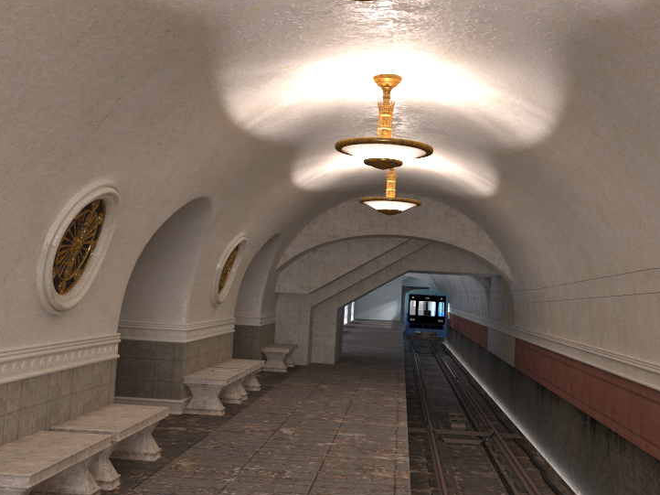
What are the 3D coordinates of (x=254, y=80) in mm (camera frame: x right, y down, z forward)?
(-698, -1553, 7508)

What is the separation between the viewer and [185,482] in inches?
294

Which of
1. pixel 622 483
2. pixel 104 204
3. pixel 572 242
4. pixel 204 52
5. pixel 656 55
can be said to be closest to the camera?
pixel 656 55

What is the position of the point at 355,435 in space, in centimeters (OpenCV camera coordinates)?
(32, 236, 1024)

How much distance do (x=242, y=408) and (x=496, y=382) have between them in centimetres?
1167

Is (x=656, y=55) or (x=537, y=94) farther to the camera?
(x=537, y=94)

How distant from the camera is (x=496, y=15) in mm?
5936

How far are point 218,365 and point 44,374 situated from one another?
250 inches

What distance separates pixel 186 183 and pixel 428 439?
9087mm

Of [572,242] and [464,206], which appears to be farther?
[464,206]

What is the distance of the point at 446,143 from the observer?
36.7ft

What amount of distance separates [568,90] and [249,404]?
7.59 metres

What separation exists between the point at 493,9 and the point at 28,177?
3.54 meters

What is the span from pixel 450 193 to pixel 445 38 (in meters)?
9.08

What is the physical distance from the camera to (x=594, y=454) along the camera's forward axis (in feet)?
36.0

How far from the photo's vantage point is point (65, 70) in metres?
5.25

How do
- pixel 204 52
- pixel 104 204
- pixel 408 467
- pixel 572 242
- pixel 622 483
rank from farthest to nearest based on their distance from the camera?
pixel 572 242, pixel 622 483, pixel 408 467, pixel 104 204, pixel 204 52

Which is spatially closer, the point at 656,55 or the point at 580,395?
the point at 656,55

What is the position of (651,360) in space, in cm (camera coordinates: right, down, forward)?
(333, 116, 831)

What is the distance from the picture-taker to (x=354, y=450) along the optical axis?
30.5 feet

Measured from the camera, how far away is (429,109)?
9.47m

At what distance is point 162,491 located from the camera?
7.10 meters

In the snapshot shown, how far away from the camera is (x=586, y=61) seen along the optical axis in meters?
5.94
